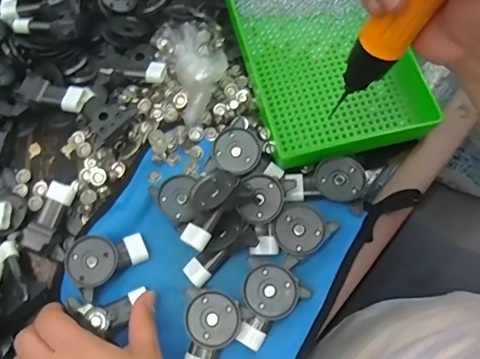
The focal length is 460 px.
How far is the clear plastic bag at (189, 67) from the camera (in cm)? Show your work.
Edge pixels: (164, 24), (202, 119)
Real span ≈ 10.1 cm
Span in pixels = √((202 − 164)² + (119 − 24)²) = 102 px
Distance = focal length × real span ÷ span in pixels = 460 × 10.1 ÷ 102 = 45.5 cm
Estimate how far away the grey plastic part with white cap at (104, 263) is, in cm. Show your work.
Edge pixels: (74, 283), (139, 233)
Real span ≈ 7.1 cm
Span in pixels = √((139 − 74)² + (283 − 233)²) = 82 px
Distance = focal length × real span ÷ span in pixels = 460 × 7.1 ÷ 82 = 39.8 cm
